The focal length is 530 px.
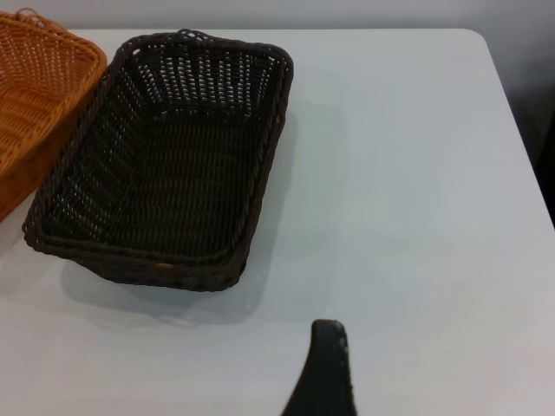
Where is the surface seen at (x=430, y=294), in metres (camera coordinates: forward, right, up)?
(0.515, 0.153, -0.080)

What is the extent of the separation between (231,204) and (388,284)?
187 millimetres

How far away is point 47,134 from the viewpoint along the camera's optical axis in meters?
0.574

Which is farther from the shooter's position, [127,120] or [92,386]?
[127,120]

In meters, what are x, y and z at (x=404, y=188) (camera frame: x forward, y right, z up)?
(0.589, 0.147, 0.027)

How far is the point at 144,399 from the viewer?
0.462 metres

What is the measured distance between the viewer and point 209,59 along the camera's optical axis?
63.0 centimetres

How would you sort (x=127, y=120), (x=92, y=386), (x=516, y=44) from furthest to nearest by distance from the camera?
(x=516, y=44)
(x=127, y=120)
(x=92, y=386)

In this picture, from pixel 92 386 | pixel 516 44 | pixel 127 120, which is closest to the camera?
pixel 92 386

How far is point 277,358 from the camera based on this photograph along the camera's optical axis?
48.0 centimetres

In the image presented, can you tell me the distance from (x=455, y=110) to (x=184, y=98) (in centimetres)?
33.9

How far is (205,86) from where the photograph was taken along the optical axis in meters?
0.655

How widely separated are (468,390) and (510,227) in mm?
187

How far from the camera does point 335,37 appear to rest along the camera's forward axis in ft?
2.436

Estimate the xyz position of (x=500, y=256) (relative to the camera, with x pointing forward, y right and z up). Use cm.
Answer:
(53.8, 23.1, -4.4)

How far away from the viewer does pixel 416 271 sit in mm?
529

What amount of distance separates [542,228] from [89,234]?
467 mm

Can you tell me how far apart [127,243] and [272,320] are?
0.574ft

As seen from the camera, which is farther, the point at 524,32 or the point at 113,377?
the point at 524,32

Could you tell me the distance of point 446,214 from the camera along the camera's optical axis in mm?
569

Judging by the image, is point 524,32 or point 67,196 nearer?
point 67,196

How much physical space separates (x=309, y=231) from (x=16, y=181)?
318mm

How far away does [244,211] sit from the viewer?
1.508 feet
